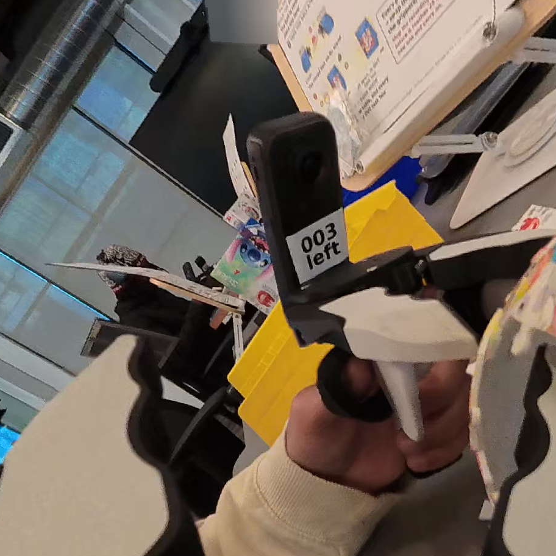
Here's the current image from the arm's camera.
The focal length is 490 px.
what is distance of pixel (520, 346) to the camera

~0.11 m

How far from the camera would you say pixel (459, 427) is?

~0.24 m

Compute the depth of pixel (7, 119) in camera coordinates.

~4.42 m

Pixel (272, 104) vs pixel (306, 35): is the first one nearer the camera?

no

